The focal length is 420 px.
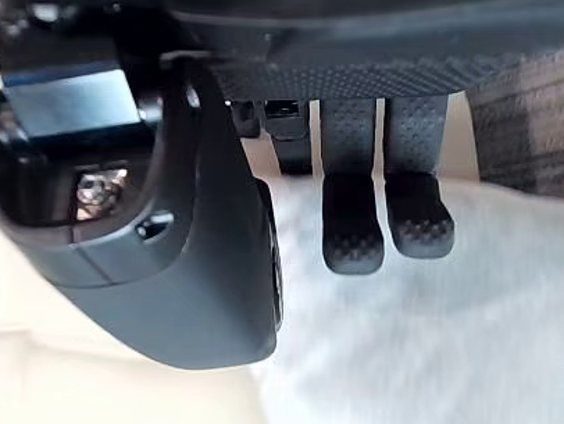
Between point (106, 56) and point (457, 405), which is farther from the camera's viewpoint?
point (457, 405)

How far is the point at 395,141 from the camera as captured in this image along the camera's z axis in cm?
12.5

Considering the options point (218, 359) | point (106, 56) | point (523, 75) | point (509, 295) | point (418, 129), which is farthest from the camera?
point (523, 75)

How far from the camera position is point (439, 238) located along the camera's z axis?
118 mm

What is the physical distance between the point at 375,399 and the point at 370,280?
0.037 metres

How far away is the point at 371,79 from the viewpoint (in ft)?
0.245

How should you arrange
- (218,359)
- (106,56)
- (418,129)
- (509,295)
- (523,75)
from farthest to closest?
(523,75)
(509,295)
(418,129)
(218,359)
(106,56)

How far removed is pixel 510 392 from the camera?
13.1cm

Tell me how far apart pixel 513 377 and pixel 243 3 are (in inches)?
5.57

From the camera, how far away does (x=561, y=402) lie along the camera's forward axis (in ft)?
0.422

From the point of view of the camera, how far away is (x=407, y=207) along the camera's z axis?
4.79 inches

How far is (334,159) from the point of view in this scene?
0.429 ft

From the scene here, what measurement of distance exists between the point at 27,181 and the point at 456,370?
13.3 centimetres

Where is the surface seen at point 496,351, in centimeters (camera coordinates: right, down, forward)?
(7.3, 4.7, 13.9)

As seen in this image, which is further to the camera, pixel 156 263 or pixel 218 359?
pixel 218 359

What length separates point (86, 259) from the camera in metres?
0.046

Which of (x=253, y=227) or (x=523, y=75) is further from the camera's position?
(x=523, y=75)

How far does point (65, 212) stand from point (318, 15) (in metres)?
0.036

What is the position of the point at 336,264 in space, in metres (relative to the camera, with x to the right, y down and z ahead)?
(0.016, 0.015, 0.117)

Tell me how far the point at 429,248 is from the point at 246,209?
0.244 feet

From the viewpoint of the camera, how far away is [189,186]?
5.0 cm

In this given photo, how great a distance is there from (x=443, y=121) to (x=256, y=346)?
0.082m

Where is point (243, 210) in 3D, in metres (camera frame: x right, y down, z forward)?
(-0.006, 0.000, 0.061)
